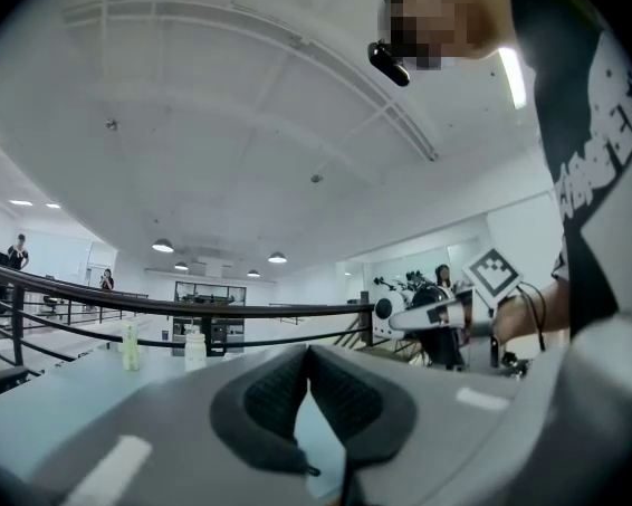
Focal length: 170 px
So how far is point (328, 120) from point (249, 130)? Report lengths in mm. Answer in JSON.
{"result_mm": 1250}
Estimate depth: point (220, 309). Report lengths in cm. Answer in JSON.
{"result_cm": 83.1}
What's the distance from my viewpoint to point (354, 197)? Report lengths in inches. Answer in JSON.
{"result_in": 161.5}
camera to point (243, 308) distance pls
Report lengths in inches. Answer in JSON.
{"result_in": 36.1}
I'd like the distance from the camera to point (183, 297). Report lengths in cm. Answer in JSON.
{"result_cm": 515.5}
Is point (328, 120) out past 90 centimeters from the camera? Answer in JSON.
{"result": true}
